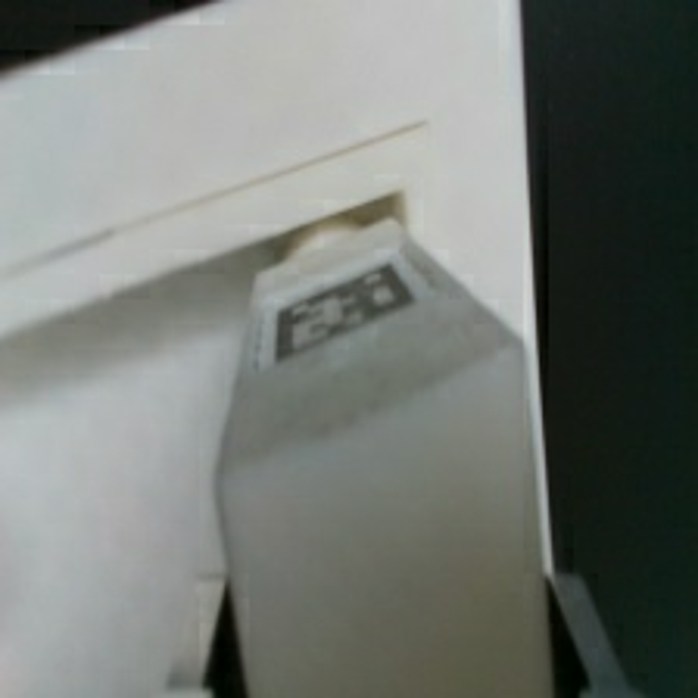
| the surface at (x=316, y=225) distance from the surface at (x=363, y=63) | 0.9 in |
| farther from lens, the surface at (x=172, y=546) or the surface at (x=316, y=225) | the surface at (x=172, y=546) |
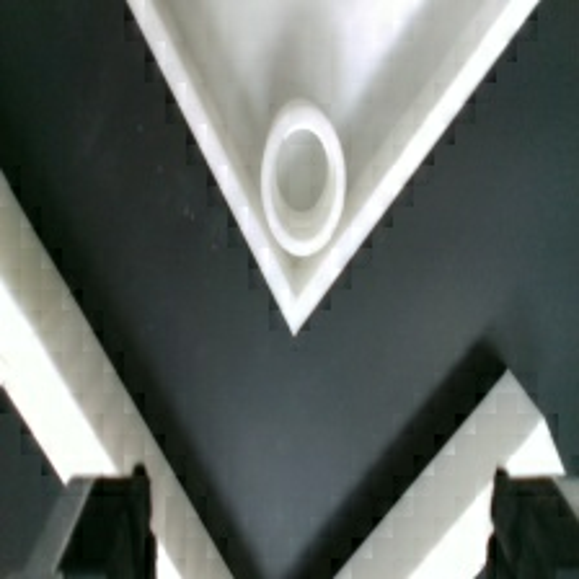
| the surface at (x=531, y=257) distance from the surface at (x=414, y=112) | 3.0 in |
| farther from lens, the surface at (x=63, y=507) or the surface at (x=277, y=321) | the surface at (x=277, y=321) |
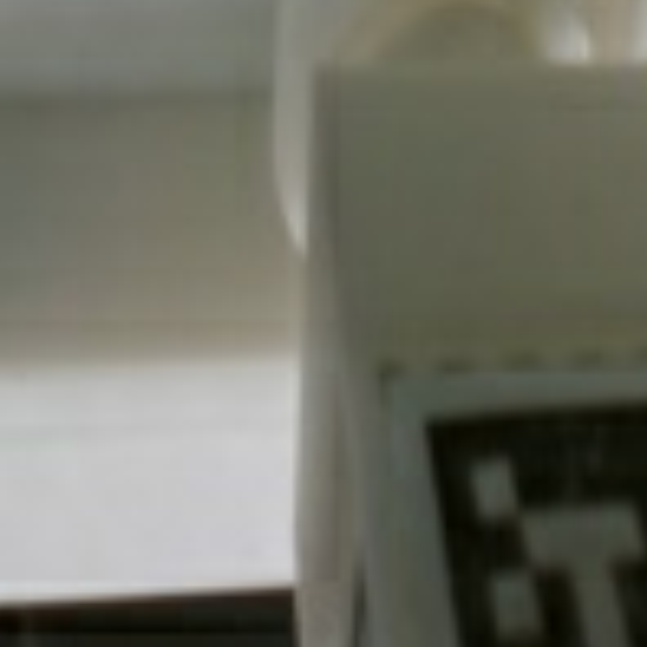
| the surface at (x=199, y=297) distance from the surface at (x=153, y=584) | 1.0 in |
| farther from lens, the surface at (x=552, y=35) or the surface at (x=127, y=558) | the surface at (x=127, y=558) |
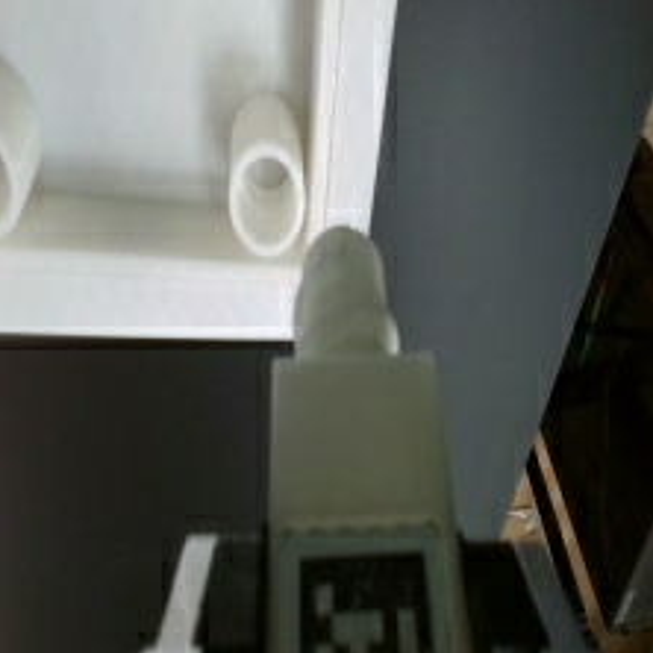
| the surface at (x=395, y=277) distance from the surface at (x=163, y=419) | 5.8 in |
